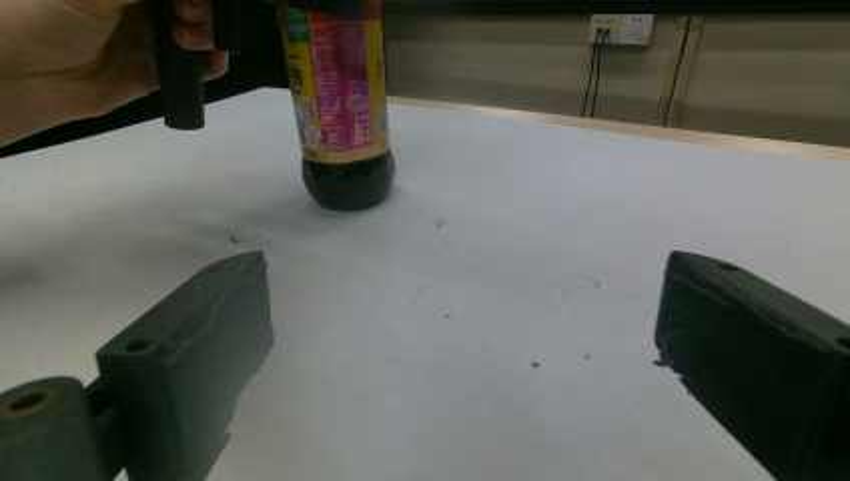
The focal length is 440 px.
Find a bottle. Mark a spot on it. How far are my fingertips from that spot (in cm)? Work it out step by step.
Where the fingertips would meet: at (458, 265), depth ≈ 11.2 cm
Bottle: at (331, 45), depth ≈ 24.7 cm
Forward = object depth - fingertip depth = 24.7 - 11.2 = 13.5 cm
Right of the fingertips ≈ -6.1 cm
Down from the fingertips ≈ -11.8 cm
Straight-line distance = √(forward² + right² + down²) = √(13.5² + (-6.1)² + (-11.8)²) = 18.9 cm
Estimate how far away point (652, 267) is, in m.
0.228
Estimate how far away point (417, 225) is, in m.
0.279
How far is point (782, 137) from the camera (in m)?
1.260
